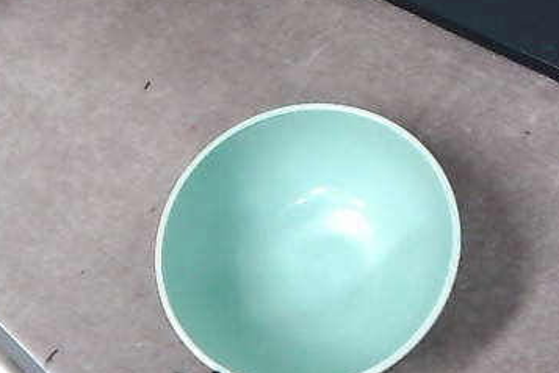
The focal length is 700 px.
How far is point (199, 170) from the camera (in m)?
0.309
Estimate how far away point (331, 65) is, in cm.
36.1
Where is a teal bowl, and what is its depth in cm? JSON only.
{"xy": [309, 232], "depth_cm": 33.1}
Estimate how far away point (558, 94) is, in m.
0.314
